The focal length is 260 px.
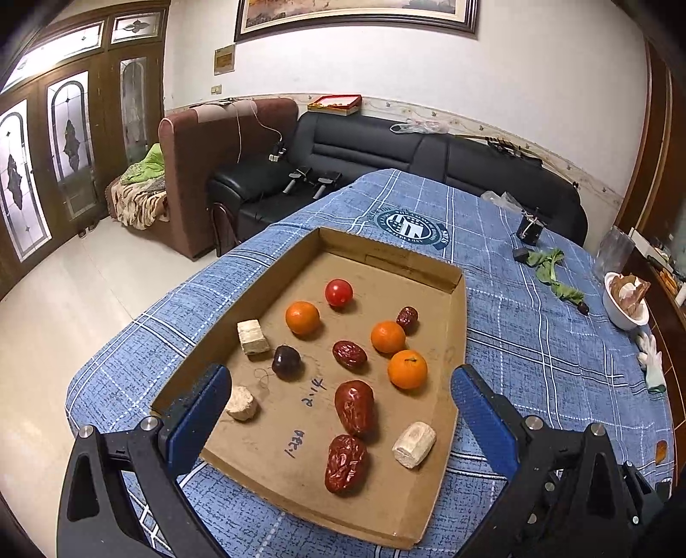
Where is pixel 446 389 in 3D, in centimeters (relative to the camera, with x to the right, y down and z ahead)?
(9.4, 9.0, 21.1)

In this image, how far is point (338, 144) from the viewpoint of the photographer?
140.1 centimetres

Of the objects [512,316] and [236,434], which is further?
[512,316]

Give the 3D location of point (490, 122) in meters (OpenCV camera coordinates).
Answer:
(0.866, -0.971, 1.129)

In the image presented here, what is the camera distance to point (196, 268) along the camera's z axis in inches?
58.36

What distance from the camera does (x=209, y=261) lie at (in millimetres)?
1536

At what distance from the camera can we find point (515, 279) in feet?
1.244

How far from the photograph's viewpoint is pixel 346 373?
229mm

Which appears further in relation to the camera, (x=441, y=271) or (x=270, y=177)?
(x=270, y=177)

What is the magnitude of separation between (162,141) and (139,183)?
0.891m

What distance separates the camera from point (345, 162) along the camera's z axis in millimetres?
1399

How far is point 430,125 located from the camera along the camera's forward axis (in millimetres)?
1200

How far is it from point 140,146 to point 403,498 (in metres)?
3.619

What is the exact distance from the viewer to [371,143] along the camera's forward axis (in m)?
1.315

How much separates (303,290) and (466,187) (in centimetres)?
123.7

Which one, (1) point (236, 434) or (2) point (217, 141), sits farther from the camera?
(2) point (217, 141)

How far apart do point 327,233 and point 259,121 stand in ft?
4.828
